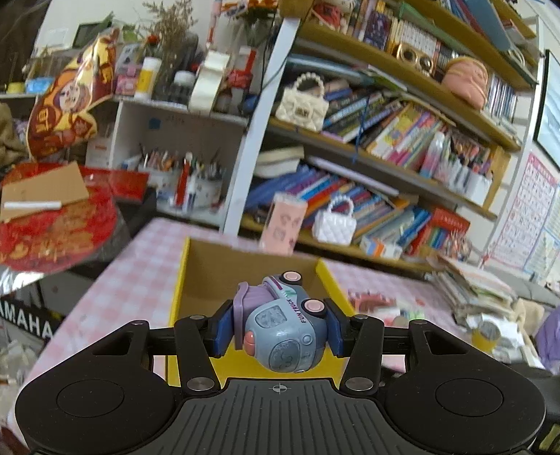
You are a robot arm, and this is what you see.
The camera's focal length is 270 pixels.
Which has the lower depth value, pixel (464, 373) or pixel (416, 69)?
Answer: pixel (464, 373)
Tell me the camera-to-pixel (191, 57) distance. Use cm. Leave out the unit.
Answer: 68.8
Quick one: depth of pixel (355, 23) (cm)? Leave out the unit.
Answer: 58.2
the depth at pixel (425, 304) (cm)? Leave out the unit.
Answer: 68.3
